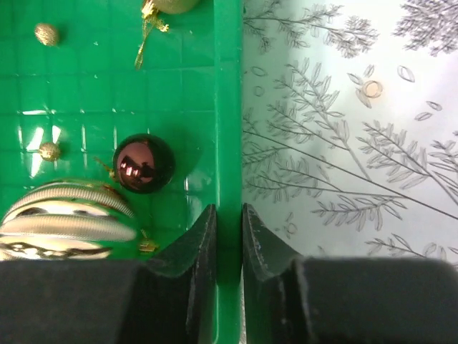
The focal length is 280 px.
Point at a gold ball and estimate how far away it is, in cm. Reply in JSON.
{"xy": [46, 34], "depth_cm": 18.4}
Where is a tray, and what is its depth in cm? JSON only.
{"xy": [76, 93], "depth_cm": 19.3}
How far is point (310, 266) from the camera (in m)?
0.033
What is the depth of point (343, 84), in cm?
13.6
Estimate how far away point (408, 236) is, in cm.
12.5
